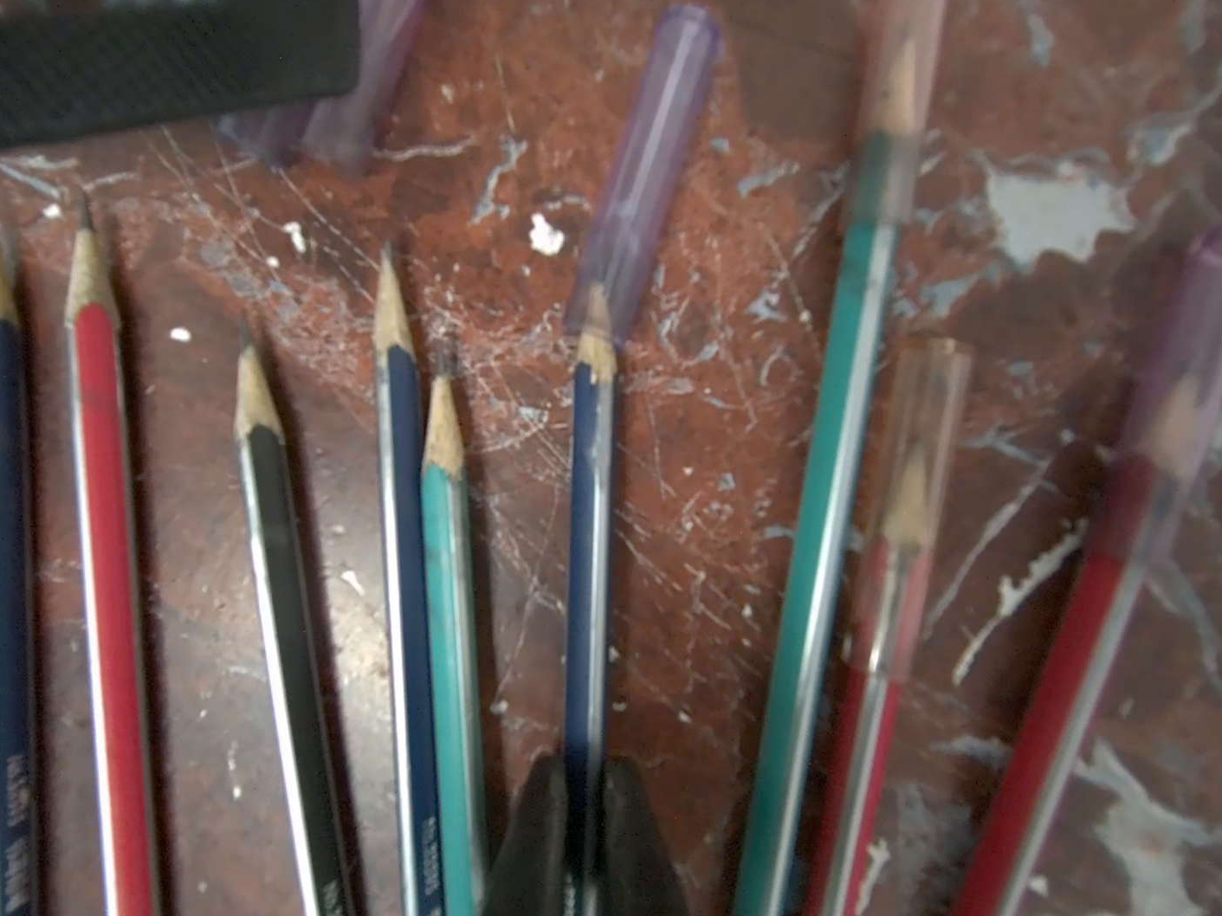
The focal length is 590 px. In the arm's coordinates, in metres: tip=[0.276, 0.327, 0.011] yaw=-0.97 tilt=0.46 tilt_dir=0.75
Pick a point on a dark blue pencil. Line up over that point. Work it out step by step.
Dark blue pencil: pixel (590, 556)
Going straight down, the gripper lands at: (584, 782)
Offset right in the image ≈ 0.001 m
Offset up in the image ≈ 0.035 m
Image right, in the arm's axes = (cos(yaw), sin(yaw)) = (cos(-0.97), sin(-0.97)) = (0.565, -0.825)
Image up, in the arm's axes = (-sin(yaw), cos(yaw)) = (0.825, 0.565)
Move = offset right · image right + offset up · image up = 0.001 · (0.565, -0.825) + 0.035 · (0.825, 0.565) = (0.029, 0.019) m
New position = tip + move = (0.276, 0.327) + (0.029, 0.019) = (0.305, 0.346) m
Distance to move = √(0.029² + 0.019²) = 0.035 m
Lined up before the move (within 0.02 m)? 0.035 ≥ 0.02, so no
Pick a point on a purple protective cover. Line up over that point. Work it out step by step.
Purple protective cover: pixel (643, 169)
Going straight down, the gripper lands at: (584, 782)
Offset right in the image ≈ 0.009 m
Offset up in the image ≈ 0.092 m
Image right, in the arm's axes = (cos(yaw), sin(yaw)) = (cos(-0.97), sin(-0.97)) = (0.565, -0.825)
Image up, in the arm's axes = (-sin(yaw), cos(yaw)) = (0.825, 0.565)
Move = offset right · image right + offset up · image up = 0.009 · (0.565, -0.825) + 0.092 · (0.825, 0.565) = (0.081, 0.045) m
New position = tip + move = (0.276, 0.327) + (0.081, 0.045) = (0.357, 0.372) m
Distance to move = √(0.081² + 0.045²) = 0.093 m
Lined up before the move (within 0.02 m)? 0.093 ≥ 0.02, so no
